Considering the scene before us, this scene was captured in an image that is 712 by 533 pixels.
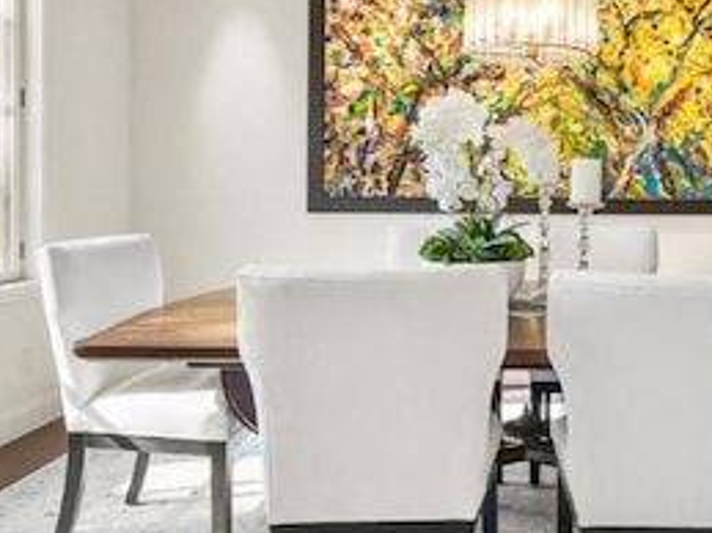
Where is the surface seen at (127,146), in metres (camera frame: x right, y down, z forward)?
(-1.17, -0.66, 4.56)

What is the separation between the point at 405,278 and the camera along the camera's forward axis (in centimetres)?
156

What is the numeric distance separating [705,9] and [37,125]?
10.6ft

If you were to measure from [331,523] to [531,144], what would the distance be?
1.09m

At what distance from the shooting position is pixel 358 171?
4.28m

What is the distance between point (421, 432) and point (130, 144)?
132 inches

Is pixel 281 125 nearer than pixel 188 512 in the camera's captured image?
No

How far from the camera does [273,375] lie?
65.3 inches

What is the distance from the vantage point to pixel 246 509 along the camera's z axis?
9.46 ft

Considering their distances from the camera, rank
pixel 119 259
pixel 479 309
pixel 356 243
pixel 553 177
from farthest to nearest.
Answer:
pixel 356 243 → pixel 119 259 → pixel 553 177 → pixel 479 309

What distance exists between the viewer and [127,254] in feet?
8.97

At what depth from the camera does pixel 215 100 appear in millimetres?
4451

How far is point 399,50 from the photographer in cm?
415

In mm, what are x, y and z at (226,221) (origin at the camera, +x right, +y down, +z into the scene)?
(-650, -260, 4507)

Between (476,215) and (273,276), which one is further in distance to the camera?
(476,215)

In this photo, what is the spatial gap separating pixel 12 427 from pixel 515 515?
2.22 m

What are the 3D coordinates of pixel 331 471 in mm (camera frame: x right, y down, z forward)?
(-33, 401, 1685)

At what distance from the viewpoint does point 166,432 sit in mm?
2360

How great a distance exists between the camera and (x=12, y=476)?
10.9ft

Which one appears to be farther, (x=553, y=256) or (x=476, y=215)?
(x=553, y=256)

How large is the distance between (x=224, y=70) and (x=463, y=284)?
3210 millimetres

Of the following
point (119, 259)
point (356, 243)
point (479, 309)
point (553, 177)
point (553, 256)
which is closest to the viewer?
point (479, 309)

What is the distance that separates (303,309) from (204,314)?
0.86m
